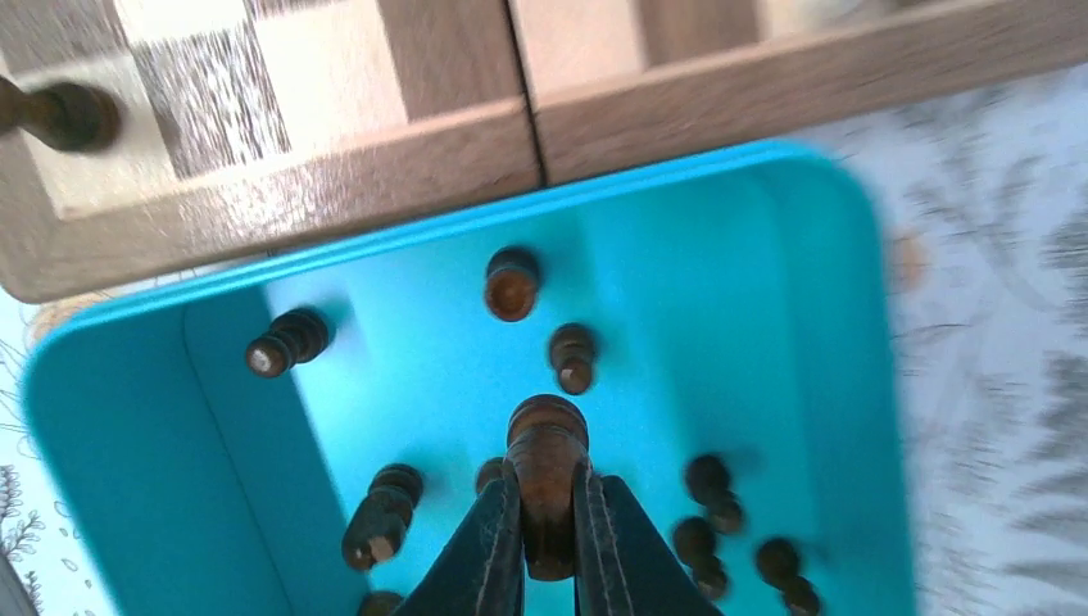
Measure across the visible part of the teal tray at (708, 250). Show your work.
Real size ≈ 18.2 cm
Edges: (45, 455), (892, 373)
Apparent size = √((892 - 45)² + (455 - 373)²) = 851 px
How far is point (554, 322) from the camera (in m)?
0.17
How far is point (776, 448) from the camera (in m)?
0.18
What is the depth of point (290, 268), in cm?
10.9
